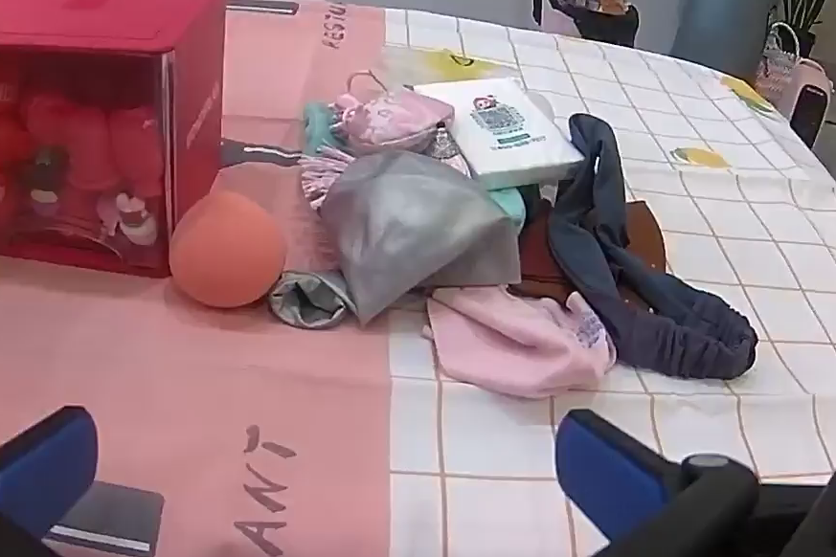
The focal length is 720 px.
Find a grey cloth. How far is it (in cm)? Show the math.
Pixel: (406, 222)
Endpoints: (335, 247), (496, 205)
Size in pixels = √((496 − 335)² + (247 − 205)²) = 166 px
True size ≈ 7.2 cm
Distance from the camera = focal length × true size / size in pixels = 720 × 7.2 / 166 = 31.2 cm
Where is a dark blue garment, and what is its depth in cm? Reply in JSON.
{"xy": [693, 334], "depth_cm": 29.9}
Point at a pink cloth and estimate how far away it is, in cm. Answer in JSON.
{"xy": [523, 347], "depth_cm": 29.4}
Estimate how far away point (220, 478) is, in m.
0.248
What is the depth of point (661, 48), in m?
1.709
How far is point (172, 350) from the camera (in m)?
0.296
